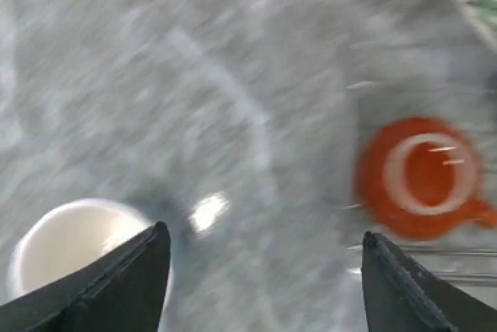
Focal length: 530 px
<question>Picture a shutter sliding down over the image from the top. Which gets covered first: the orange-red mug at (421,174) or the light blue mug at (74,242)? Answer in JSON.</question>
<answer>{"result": "the orange-red mug"}</answer>
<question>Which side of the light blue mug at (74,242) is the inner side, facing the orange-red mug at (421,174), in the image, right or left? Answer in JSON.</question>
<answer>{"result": "right"}</answer>
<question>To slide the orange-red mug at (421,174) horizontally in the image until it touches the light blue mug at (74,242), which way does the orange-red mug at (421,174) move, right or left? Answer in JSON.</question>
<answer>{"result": "left"}</answer>
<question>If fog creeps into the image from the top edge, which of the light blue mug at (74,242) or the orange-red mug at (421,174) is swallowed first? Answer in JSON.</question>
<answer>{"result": "the orange-red mug"}</answer>
